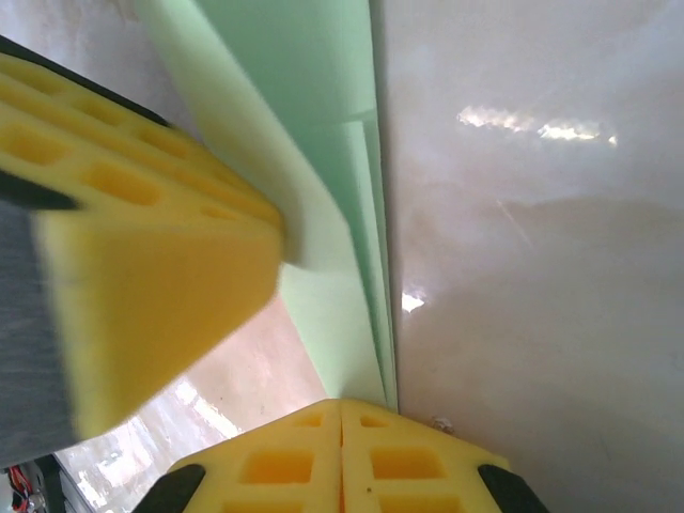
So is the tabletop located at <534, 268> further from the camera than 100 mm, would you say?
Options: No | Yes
No

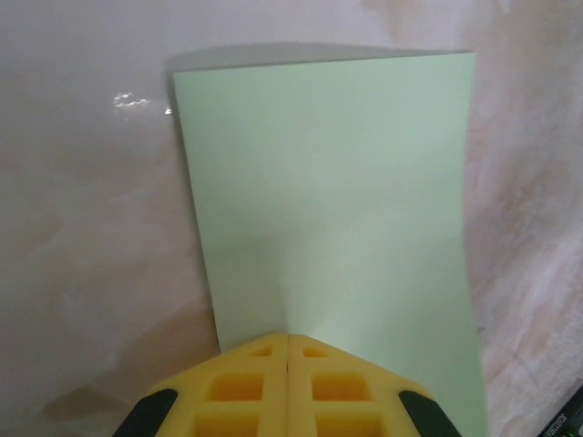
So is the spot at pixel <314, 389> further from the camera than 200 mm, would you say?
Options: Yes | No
No

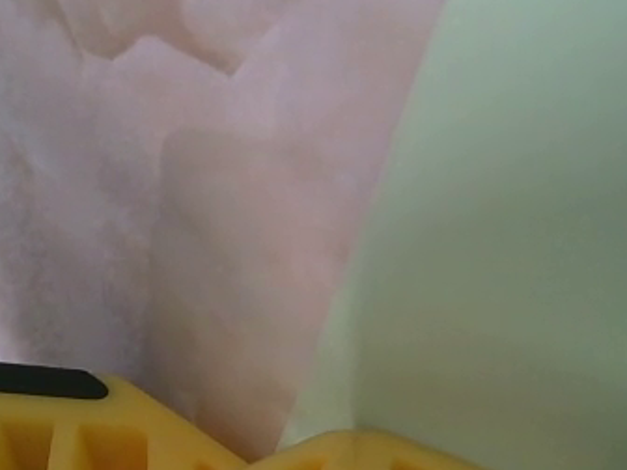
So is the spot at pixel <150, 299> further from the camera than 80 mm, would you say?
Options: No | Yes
Yes

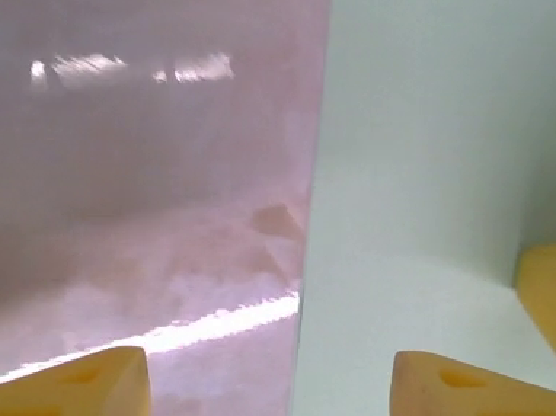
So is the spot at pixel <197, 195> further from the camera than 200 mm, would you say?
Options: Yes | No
No

